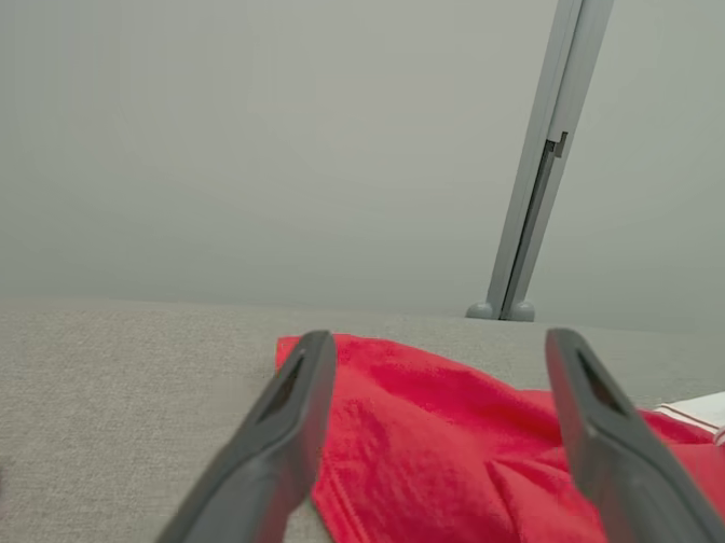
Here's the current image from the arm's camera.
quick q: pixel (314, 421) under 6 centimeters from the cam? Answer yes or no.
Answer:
no
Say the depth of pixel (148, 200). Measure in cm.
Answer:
70.3 centimeters
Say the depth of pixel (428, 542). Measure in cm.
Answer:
23.6 centimeters
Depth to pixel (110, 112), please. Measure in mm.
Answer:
656 millimeters
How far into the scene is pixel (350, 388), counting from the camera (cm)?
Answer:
31.5 centimeters
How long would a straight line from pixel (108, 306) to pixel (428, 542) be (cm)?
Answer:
34.0 centimeters
